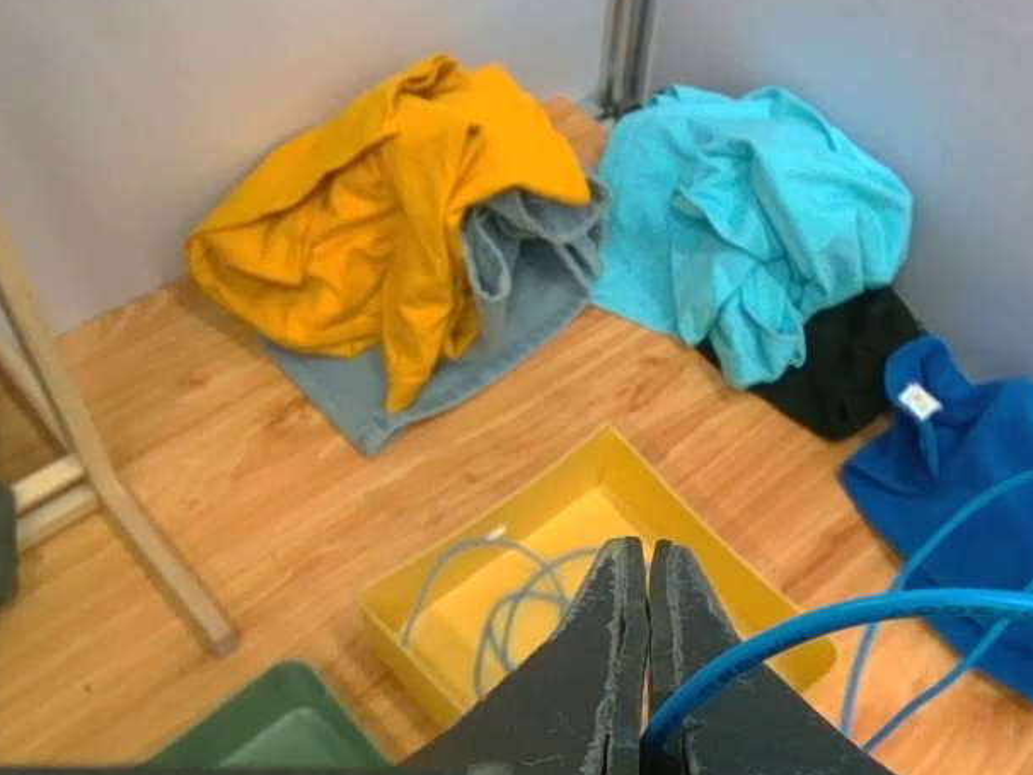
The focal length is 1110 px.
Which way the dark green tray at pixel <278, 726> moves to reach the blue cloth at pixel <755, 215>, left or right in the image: right.
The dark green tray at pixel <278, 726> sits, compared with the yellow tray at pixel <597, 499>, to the left in the photo.
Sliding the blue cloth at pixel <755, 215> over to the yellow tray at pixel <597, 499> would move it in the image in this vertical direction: down.
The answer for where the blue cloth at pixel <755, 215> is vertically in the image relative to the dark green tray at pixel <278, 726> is up.
